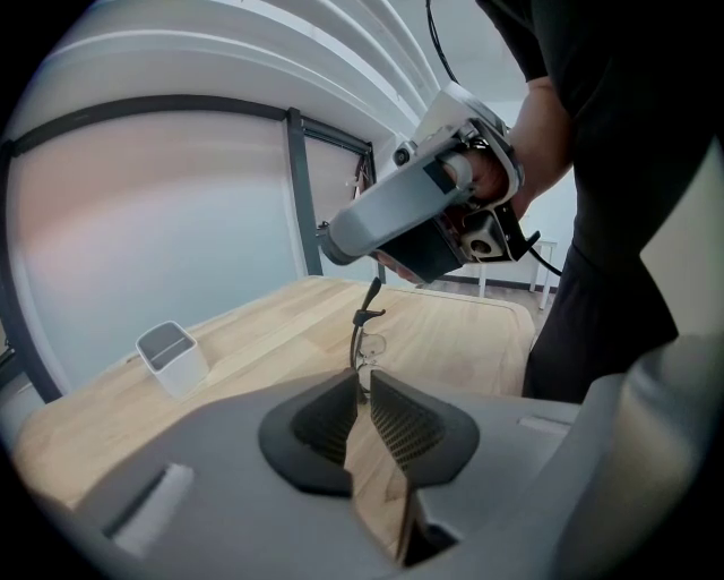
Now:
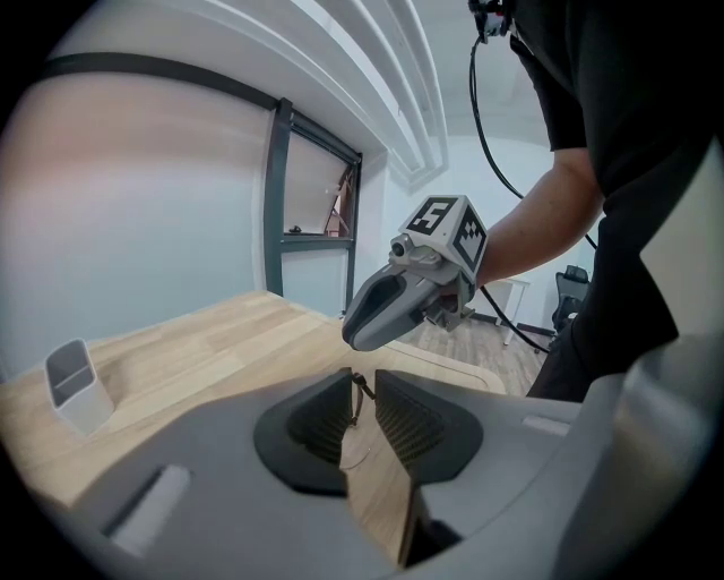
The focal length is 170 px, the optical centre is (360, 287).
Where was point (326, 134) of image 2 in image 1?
[335, 131]
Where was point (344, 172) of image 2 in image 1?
[358, 164]
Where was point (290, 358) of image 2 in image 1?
[355, 309]
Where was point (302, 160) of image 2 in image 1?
[320, 160]
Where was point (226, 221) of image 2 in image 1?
[266, 224]
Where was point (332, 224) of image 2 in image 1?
hidden
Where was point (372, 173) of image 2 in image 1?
[385, 159]
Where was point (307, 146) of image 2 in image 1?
[321, 146]
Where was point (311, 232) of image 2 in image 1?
hidden
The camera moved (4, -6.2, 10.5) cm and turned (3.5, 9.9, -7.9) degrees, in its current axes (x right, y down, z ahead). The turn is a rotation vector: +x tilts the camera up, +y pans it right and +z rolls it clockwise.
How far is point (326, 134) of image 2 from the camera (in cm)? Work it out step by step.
In image 1: (335, 131)
Lens distortion: too large to triangulate
Depth ~ 102.1 cm
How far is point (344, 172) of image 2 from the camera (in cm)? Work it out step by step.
In image 1: (358, 164)
Lens distortion: too large to triangulate
Depth ~ 150.6 cm
